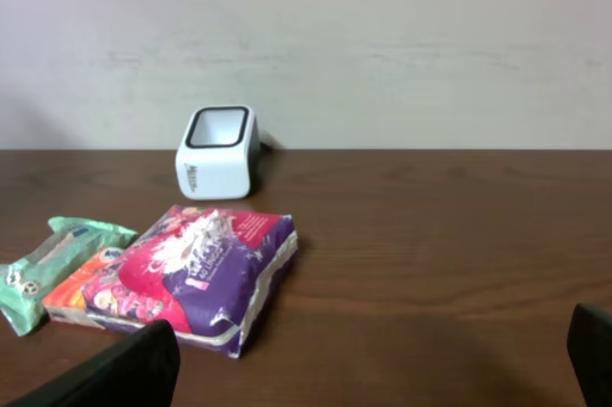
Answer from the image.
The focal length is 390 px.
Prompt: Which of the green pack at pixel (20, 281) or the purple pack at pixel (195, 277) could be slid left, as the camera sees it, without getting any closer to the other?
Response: the green pack

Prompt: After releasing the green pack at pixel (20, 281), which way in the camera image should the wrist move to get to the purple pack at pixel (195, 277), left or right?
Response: right

